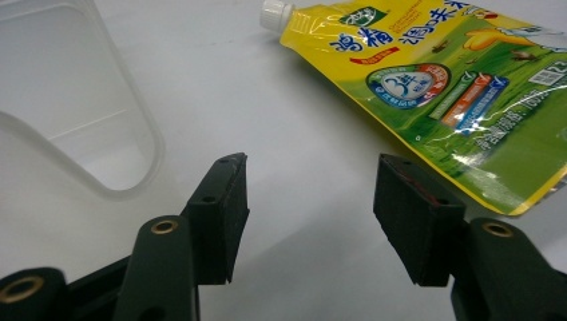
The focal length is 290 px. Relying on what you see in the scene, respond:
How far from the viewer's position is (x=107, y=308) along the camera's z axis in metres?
0.06

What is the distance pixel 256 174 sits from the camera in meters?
0.14

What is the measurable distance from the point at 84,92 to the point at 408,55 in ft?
0.69

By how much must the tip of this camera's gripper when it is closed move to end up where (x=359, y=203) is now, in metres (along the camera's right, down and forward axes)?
(0.024, 0.012, 0.018)

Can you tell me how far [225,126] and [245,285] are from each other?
9.0cm

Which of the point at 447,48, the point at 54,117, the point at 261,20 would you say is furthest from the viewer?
the point at 261,20

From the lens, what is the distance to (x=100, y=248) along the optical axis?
126mm

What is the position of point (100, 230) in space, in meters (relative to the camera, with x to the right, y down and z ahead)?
(-0.083, 0.032, 0.131)

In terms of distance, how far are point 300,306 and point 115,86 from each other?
0.602 feet

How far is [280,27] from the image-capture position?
0.21m

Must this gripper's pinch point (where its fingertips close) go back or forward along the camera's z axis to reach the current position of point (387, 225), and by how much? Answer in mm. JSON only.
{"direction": "back", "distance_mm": 24}

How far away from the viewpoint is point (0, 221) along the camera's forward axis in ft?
0.45

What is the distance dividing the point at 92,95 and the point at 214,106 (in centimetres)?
8.6

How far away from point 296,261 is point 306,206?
0.084 ft

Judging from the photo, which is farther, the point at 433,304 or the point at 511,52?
the point at 511,52

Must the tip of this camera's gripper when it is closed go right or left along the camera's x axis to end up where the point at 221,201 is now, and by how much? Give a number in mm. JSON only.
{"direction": "left", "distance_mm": 25}

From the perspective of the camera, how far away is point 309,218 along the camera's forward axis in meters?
0.13

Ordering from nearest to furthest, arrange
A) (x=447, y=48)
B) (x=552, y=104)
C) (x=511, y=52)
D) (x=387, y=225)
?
(x=387, y=225)
(x=552, y=104)
(x=511, y=52)
(x=447, y=48)

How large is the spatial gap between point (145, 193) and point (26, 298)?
0.320ft

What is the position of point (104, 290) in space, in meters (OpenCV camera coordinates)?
(-0.038, 0.028, 0.061)

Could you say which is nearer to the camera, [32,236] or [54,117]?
[32,236]

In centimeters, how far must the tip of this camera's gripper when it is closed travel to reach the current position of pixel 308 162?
3.5

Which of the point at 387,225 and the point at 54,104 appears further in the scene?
the point at 54,104

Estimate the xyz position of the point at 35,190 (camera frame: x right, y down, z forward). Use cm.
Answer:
(-12.6, 1.5, 14.7)

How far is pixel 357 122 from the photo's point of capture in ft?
0.54

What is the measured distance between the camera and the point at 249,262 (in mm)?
118

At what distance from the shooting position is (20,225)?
5.31 inches
